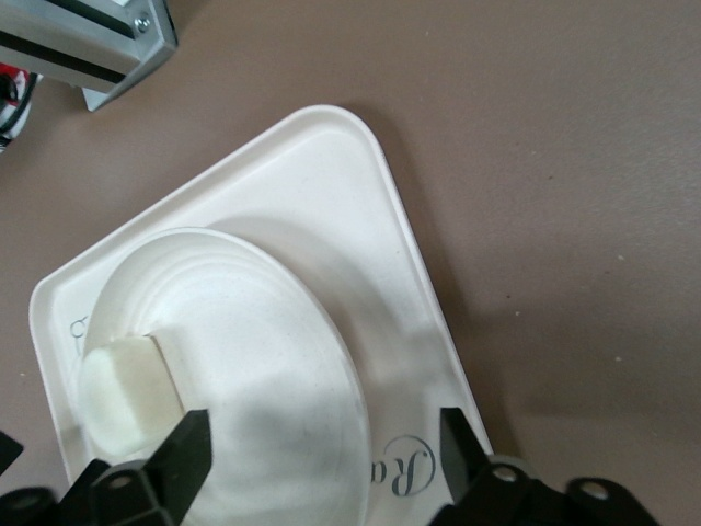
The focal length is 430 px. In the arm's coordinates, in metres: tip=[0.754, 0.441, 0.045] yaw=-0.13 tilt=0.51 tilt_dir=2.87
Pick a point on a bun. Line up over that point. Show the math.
Bun: pixel (127, 395)
Going straight down, the gripper lands at: (371, 387)
Error right in the image ≈ -0.126 m
Error up in the image ≈ -0.011 m
Image right, in the arm's axes = (cos(yaw), sin(yaw)) = (cos(-0.13), sin(-0.13)) = (0.992, -0.130)
Image up, in the arm's axes = (-sin(yaw), cos(yaw)) = (0.130, 0.992)
Move = error right · image right + error up · image up = -0.126 · (0.992, -0.130) + (-0.011) · (0.130, 0.992) = (-0.126, 0.005) m
New position = tip + move = (0.754, 0.441) + (-0.126, 0.005) = (0.628, 0.446) m
Distance to move = √((-0.126)² + 0.005²) = 0.126 m
Lined up before the move (within 0.02 m)? 0.126 ≥ 0.02, so no
